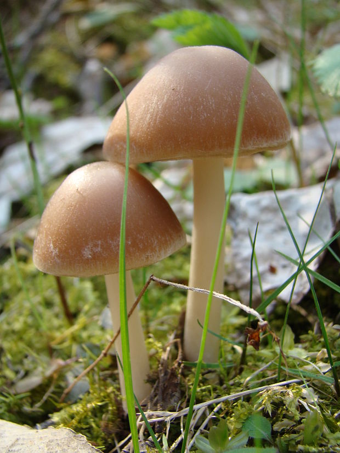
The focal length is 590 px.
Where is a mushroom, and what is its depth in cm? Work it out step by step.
Pixel: (204, 137)
Edges: (198, 47), (207, 361)
Size in pixels = √((207 - 198)² + (361 - 47)²) = 314 px
Real size ≈ 8.3 cm
Depth = focal length × real size / size in pixels = 590 × 8.3 / 314 = 15.6 cm
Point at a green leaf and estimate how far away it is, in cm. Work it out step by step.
Pixel: (202, 30)
Edges: (155, 18), (246, 43)
Size in pixels = √((246 - 155)² + (43 - 18)²) = 94 px
Real size ≈ 3.3 cm
Depth = focal length × real size / size in pixels = 590 × 3.3 / 94 = 20.7 cm
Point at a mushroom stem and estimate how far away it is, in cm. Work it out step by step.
Pixel: (205, 256)
Edges: (203, 360), (210, 158)
Size in pixels = √((210 - 203)² + (360 - 158)²) = 202 px
Real size ≈ 6.1 cm
Depth = focal length × real size / size in pixels = 590 × 6.1 / 202 = 17.8 cm
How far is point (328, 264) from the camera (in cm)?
19.7
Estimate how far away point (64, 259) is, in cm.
15.5
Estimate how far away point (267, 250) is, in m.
0.218
